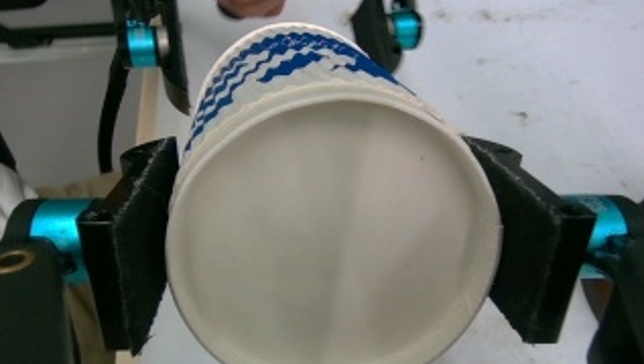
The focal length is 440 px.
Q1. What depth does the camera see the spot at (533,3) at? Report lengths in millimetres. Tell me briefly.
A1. The spot at (533,3) has a depth from the camera of 407 mm.

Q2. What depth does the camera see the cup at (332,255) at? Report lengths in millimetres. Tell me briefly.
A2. The cup at (332,255) has a depth from the camera of 82 mm.

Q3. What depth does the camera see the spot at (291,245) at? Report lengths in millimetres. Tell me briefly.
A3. The spot at (291,245) has a depth from the camera of 80 mm.

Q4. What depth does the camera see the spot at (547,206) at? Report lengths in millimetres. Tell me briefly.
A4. The spot at (547,206) has a depth from the camera of 78 mm.

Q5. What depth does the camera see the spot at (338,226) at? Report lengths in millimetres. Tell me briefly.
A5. The spot at (338,226) has a depth from the camera of 80 mm.

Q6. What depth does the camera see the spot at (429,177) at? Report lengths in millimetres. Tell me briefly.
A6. The spot at (429,177) has a depth from the camera of 81 mm.

